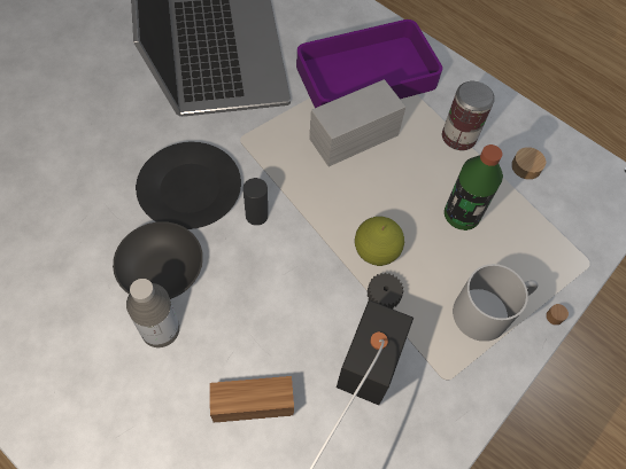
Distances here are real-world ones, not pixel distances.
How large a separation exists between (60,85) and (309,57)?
18.76 inches

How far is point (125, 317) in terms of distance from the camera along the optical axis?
3.325 ft

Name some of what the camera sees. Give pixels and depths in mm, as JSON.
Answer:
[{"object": "plate", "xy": [188, 185], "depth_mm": 1128}, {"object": "box", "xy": [356, 122], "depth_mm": 1106}, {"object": "tray", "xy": [369, 62], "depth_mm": 1281}, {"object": "bowl", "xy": [159, 257], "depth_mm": 1060}]

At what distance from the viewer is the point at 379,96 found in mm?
1135

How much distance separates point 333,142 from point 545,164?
1.268 feet

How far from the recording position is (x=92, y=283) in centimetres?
103.8

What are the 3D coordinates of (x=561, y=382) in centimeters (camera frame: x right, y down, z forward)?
(70.4, 42.0, 183.9)

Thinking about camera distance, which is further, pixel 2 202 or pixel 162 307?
pixel 2 202

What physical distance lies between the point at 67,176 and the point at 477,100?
0.717m

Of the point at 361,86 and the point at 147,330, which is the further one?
the point at 361,86

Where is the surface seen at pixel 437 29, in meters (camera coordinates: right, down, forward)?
(0.476, -0.789, 2.479)

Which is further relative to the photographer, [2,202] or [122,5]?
[122,5]

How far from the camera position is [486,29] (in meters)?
2.491

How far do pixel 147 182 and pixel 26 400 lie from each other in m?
0.393

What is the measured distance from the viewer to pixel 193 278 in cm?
102.6

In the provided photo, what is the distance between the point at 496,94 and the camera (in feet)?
4.142

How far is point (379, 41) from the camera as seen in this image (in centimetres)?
130.4

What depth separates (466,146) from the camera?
1175 millimetres
